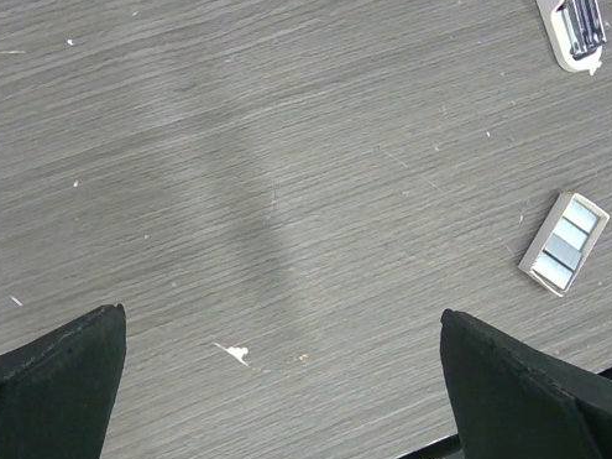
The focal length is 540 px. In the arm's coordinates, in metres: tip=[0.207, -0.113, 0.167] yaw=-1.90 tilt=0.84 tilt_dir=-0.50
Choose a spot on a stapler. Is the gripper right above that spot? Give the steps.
Stapler: at (573, 12)
Going straight down, the gripper lands at: (235, 270)
Offset right in the picture ≈ 0.192 m
Offset up in the picture ≈ 0.148 m
Picture right, in the arm's axes = (cos(yaw), sin(yaw)) = (cos(-1.90), sin(-1.90)) = (-0.323, -0.946)
Picture up, in the arm's axes = (-sin(yaw), cos(yaw)) = (0.946, -0.323)
Move = offset right × picture right + offset up × picture up = 0.192 × (-0.323, -0.946) + 0.148 × (0.946, -0.323) = (0.078, -0.229) m
Target = tip + move = (0.207, -0.113) + (0.078, -0.229) = (0.285, -0.342) m
Distance to move = √(0.078² + (-0.229)²) = 0.242 m
Lined up (within 0.02 m)? 0.242 ≥ 0.02, so no
